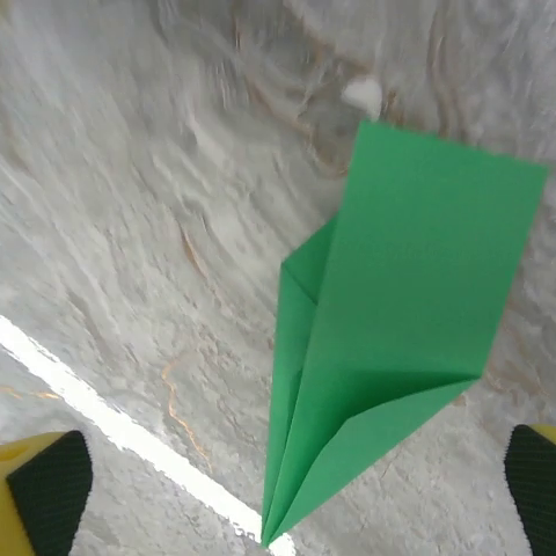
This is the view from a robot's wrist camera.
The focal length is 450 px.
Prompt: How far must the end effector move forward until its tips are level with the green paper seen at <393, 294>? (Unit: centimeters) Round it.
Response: around 10 cm

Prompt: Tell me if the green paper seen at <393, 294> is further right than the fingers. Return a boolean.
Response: true

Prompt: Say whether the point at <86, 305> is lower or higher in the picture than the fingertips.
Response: higher

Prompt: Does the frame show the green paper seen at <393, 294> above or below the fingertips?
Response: above

